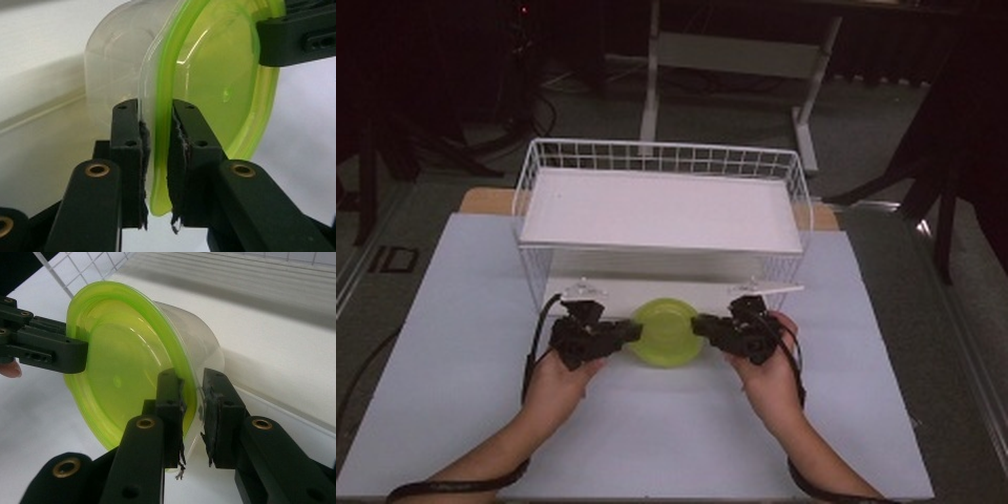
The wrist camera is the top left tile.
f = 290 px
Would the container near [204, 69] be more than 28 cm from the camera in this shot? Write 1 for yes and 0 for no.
0
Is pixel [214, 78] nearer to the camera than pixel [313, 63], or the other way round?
pixel [214, 78]
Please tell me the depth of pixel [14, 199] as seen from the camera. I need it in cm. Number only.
14.5
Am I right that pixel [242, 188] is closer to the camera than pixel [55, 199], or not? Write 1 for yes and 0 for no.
1
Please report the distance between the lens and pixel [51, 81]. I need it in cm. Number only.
17.5
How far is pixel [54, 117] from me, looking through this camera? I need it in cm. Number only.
18.0
